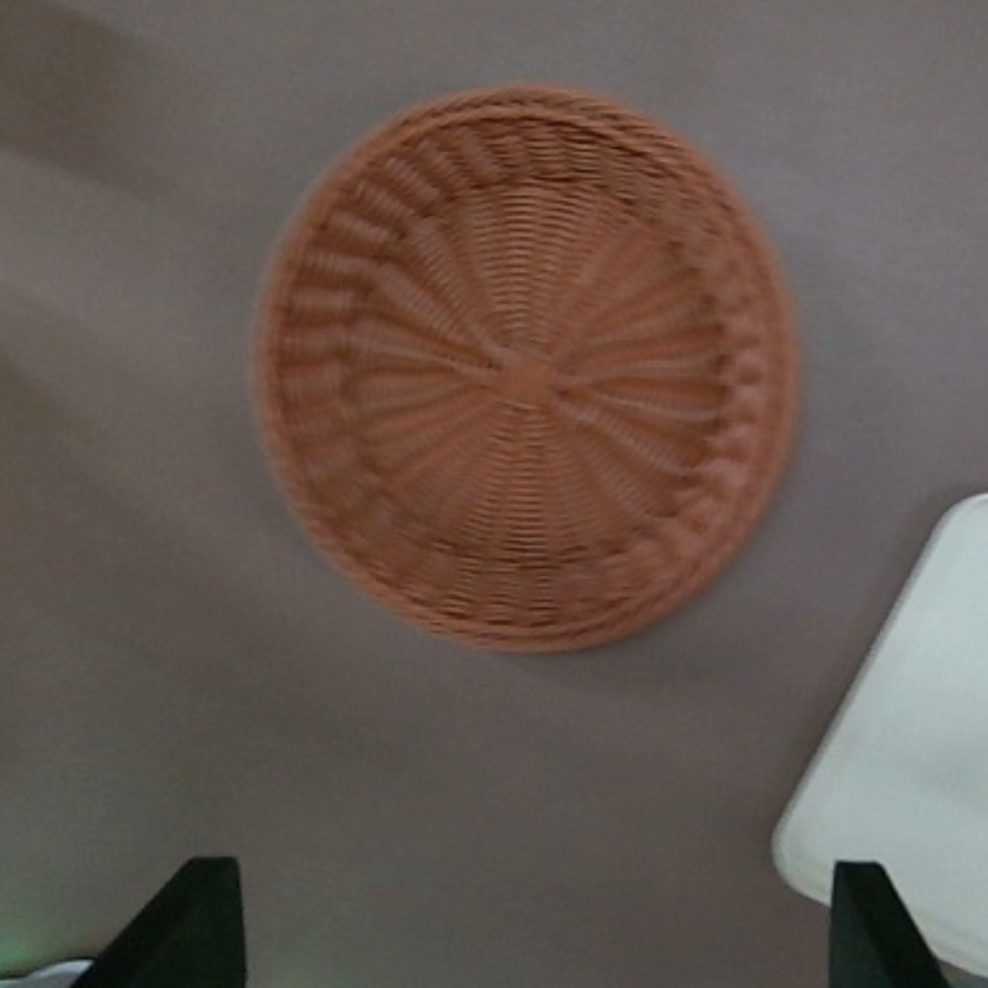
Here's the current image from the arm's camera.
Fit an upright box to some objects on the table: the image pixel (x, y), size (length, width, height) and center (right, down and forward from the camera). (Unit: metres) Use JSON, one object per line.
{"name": "round wicker basket", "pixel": [528, 366], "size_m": [0.284, 0.283, 0.058], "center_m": [0.018, -0.062, 0.557]}

